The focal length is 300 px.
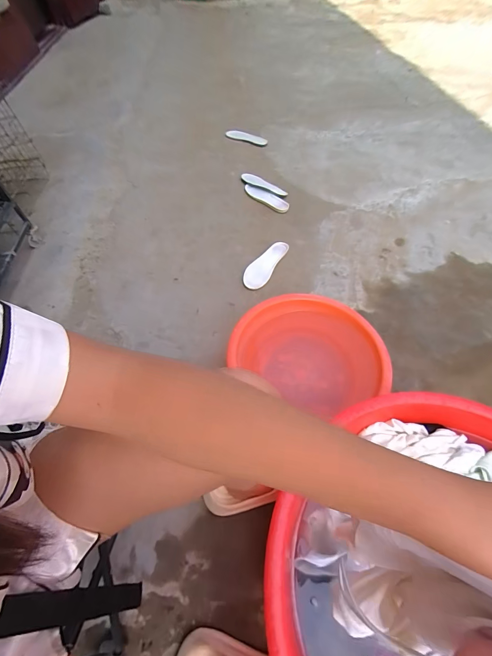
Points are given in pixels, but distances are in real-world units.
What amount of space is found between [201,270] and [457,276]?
834mm

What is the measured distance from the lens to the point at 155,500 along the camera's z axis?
0.970 feet

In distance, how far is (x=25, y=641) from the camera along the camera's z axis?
29.5 centimetres

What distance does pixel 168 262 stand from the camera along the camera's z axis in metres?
1.03

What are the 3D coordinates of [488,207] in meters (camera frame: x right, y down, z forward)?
(0.972, -0.483, 1.213)

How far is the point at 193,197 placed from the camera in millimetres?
1296

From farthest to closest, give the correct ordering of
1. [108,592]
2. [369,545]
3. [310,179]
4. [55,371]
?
[310,179] → [108,592] → [369,545] → [55,371]

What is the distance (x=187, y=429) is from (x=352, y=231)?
3.643ft

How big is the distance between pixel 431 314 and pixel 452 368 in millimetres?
180

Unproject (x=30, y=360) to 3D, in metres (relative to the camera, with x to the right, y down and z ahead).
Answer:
(-0.120, 0.018, 0.169)

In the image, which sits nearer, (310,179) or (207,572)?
(207,572)

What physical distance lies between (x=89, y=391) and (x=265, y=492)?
0.51 meters

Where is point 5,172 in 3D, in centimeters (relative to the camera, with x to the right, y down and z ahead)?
(-101.7, -66.0, 128.3)

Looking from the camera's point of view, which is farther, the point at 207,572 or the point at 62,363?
the point at 207,572

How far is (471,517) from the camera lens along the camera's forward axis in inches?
5.05

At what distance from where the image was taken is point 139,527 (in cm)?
59.6

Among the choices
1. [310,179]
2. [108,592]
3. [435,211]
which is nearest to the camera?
[108,592]

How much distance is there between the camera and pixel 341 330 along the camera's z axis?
2.522ft

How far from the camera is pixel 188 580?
54.9 cm

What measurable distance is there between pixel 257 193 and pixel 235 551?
3.911ft

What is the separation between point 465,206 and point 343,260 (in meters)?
0.60

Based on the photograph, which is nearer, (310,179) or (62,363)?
(62,363)

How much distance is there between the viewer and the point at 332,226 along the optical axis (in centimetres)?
112.1
